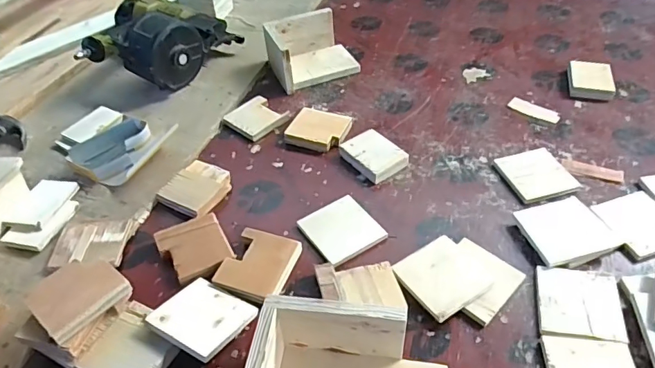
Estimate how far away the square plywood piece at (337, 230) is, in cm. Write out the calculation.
Endpoints: (313, 245), (368, 213)
True size ≈ 8.7 cm
Size in the image = √((368 − 313)² + (245 − 213)²) = 64 px
Focal length ≈ 480 px
Distance = focal length × true size ÷ size in the image = 480 × 8.7 ÷ 64 = 65.2 cm
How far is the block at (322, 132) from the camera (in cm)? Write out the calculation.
Endpoints: (289, 124), (345, 136)
True size ≈ 9.9 cm
Size in the image = √((345 − 289)² + (136 − 124)²) = 57 px
Distance = focal length × true size ÷ size in the image = 480 × 9.9 ÷ 57 = 83.4 cm
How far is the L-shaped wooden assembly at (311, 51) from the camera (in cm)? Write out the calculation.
Endpoints: (274, 72), (347, 49)
True size ≈ 14.9 cm
Size in the image = √((347 − 274)² + (72 − 49)²) = 77 px
Distance = focal length × true size ÷ size in the image = 480 × 14.9 ÷ 77 = 92.9 cm
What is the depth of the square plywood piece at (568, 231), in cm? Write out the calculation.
Endpoints: (513, 212), (622, 243)
True size ≈ 15.2 cm
Size in the image = √((622 − 513)² + (243 − 212)²) = 113 px
Distance = focal length × true size ÷ size in the image = 480 × 15.2 ÷ 113 = 64.6 cm
